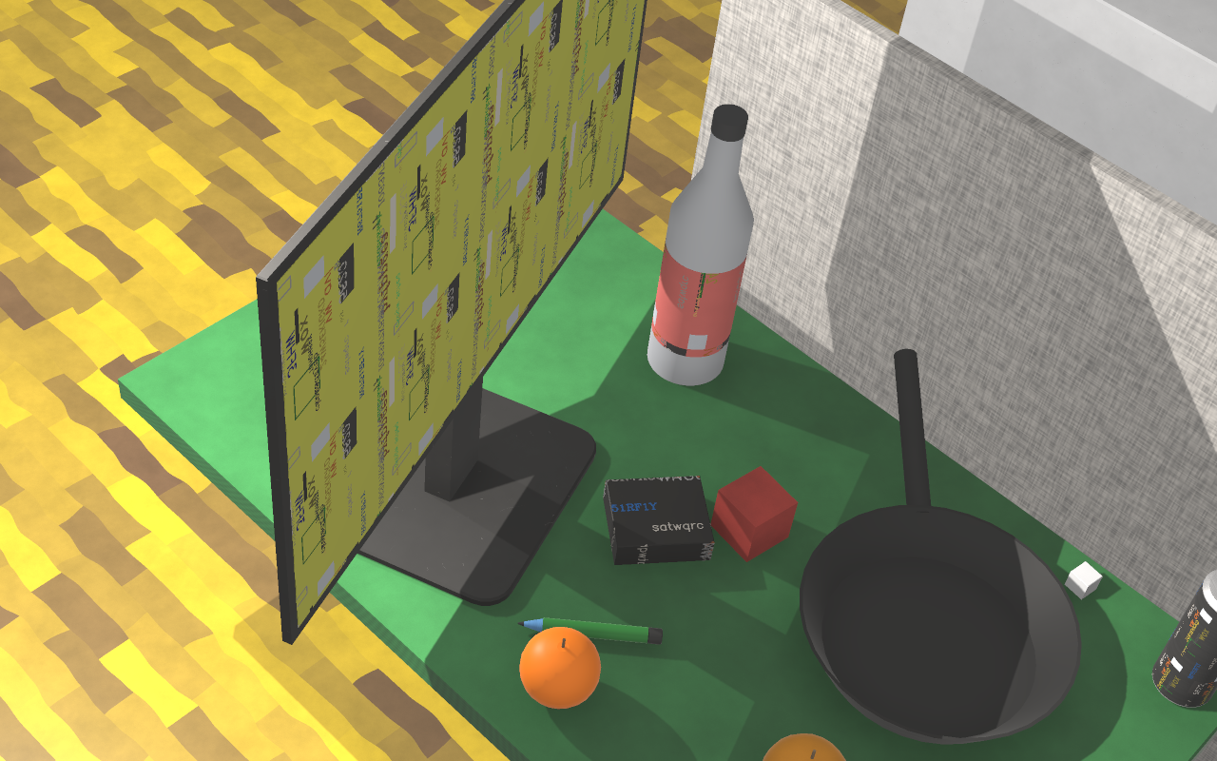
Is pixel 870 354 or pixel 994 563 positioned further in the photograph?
pixel 870 354

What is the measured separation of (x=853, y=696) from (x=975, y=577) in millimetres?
211

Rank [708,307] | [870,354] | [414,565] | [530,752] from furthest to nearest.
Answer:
[870,354], [708,307], [414,565], [530,752]

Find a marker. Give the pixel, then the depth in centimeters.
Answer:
(601,630), 145.4 centimeters

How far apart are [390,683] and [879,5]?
1.974m

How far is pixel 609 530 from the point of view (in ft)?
5.033

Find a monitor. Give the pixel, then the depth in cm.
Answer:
(438,312), 128.6 cm

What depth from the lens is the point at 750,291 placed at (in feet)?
7.495

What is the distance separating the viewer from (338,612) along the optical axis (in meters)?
2.524

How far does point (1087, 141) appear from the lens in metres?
3.191

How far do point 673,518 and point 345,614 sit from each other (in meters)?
1.113

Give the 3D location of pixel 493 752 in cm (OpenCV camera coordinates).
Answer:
(-15.8, 51.4, 239.2)

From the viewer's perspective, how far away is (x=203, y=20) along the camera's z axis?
11.305ft

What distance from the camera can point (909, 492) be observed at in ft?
5.089

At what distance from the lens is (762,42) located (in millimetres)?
2040

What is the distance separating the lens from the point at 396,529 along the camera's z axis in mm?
1509

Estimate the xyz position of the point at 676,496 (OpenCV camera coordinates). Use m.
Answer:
(0.061, 0.103, 1.542)

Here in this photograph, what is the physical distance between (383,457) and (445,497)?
248 millimetres

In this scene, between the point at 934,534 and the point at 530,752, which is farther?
the point at 934,534
